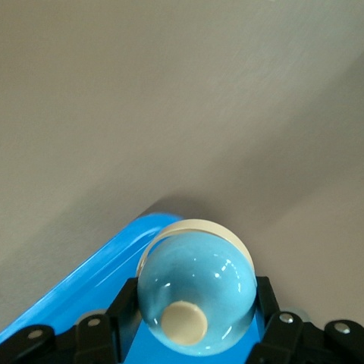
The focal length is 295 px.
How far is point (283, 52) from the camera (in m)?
0.253
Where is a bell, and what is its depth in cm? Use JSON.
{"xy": [194, 297], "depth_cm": 12.0}
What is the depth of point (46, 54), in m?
0.240
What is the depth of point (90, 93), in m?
0.246
